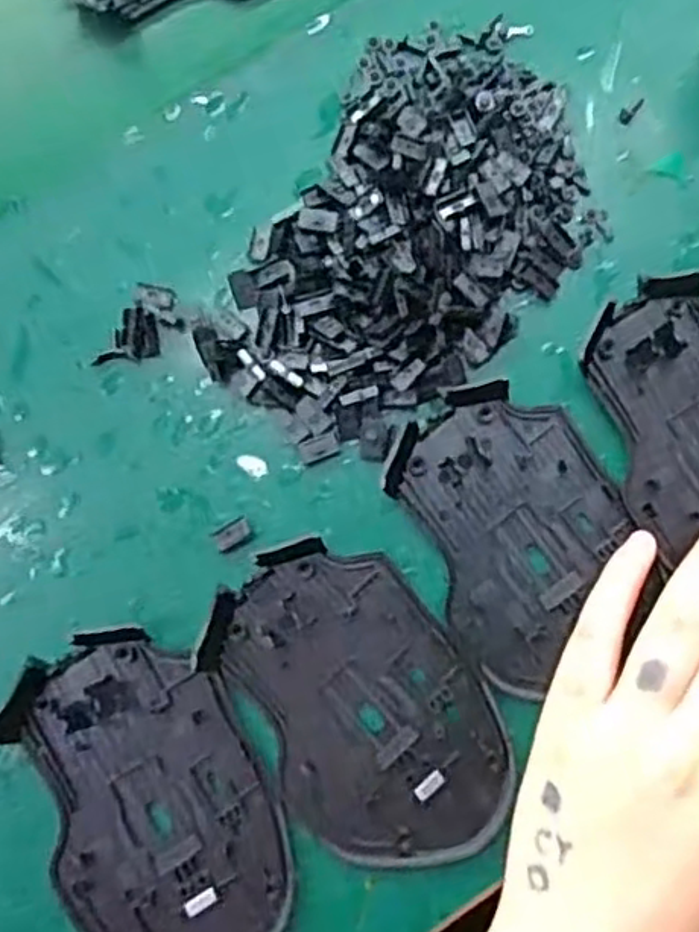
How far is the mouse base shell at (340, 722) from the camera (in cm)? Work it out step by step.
Opposite edges: (259, 554), (457, 862)
True span ≈ 12.2 cm
Apparent span = √((457 - 259)² + (862 - 554)²) = 366 px
Focal length ≈ 850 px
Distance from the camera = focal length × true span / apparent span = 850 × 12.2 / 366 = 28.3 cm
